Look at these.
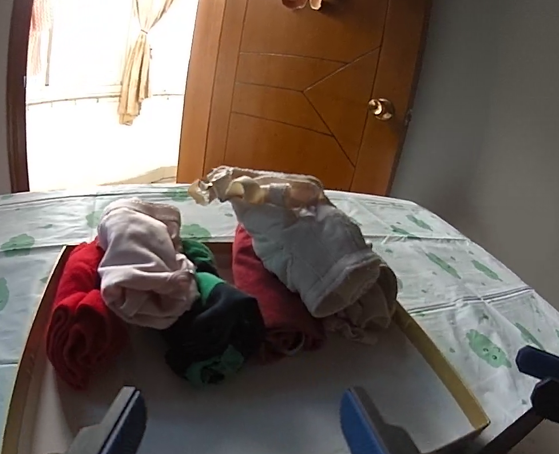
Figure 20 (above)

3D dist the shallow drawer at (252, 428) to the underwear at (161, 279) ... 10.9 centimeters
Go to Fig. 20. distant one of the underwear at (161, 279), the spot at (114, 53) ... the spot at (114, 53)
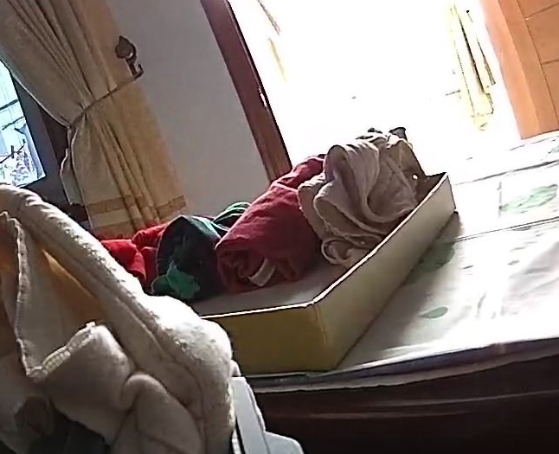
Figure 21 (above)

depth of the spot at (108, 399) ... 8.7 centimeters
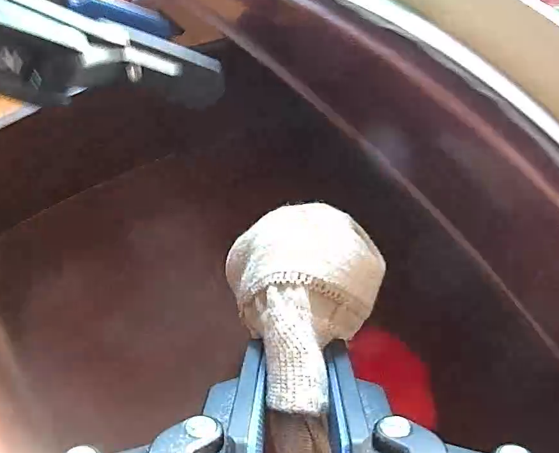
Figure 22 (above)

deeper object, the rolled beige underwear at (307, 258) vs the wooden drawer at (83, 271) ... the wooden drawer
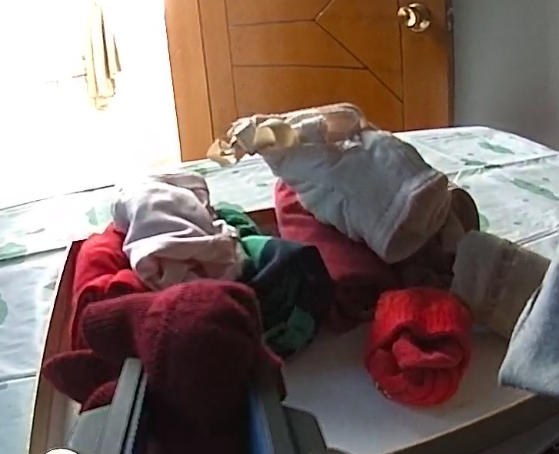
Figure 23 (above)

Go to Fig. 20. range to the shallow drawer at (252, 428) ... 18.7 centimeters
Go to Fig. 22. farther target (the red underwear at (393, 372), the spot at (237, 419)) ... the red underwear at (393, 372)
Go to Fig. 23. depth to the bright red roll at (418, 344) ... 20.5 centimeters
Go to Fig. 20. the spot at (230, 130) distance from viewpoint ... 132.3 centimeters
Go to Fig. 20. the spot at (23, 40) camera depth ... 72.8 centimeters
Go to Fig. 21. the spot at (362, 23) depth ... 275.1 centimeters
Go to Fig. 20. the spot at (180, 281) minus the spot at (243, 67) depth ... -99.6 centimeters
